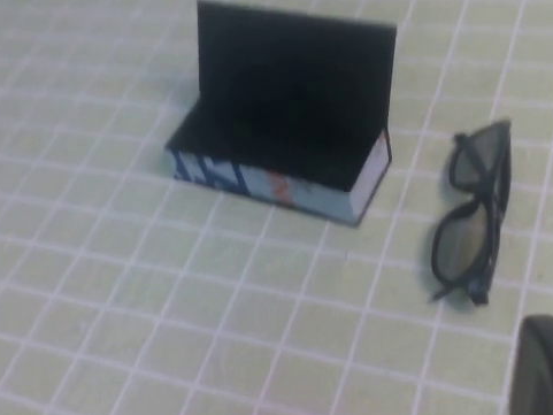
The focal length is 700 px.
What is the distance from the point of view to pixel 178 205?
56.5cm

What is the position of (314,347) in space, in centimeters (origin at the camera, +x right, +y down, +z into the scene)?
(2.5, 9.3, 45.6)

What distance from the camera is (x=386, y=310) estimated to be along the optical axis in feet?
1.507

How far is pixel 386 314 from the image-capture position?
45.8 centimetres

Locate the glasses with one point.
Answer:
(469, 212)

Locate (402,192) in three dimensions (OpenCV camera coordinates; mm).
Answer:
(94, -11, 516)

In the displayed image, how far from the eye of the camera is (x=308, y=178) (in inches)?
19.66

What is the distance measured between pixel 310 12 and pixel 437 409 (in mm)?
407

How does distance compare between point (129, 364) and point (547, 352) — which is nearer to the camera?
point (547, 352)

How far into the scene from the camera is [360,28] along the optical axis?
47.8 cm

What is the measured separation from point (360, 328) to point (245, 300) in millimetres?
86

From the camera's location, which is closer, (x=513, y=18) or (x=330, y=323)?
(x=330, y=323)

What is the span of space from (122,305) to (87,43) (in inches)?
13.28

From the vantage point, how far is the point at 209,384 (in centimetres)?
45.8

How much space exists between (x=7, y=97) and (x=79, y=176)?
6.35 inches

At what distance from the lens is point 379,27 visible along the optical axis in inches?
18.65

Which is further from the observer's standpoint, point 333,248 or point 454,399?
point 333,248

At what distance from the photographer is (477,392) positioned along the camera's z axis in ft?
1.349

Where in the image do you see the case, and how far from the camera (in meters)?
[284, 81], 0.519 meters
